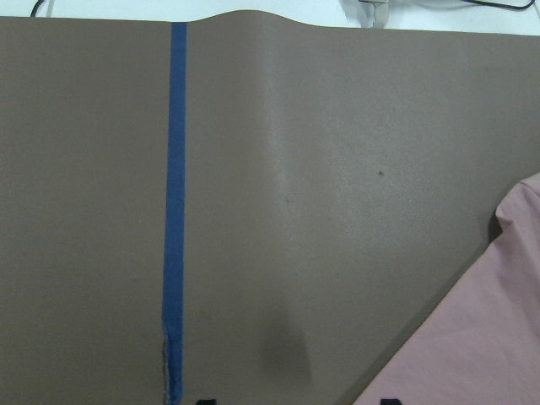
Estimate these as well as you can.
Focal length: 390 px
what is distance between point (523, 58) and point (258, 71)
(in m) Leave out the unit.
0.198
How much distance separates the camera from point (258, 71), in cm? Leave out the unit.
25.6
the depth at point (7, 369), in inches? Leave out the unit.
6.9
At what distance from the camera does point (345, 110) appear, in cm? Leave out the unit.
25.2
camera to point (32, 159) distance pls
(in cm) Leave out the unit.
21.6
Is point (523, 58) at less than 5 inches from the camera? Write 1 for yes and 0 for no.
0
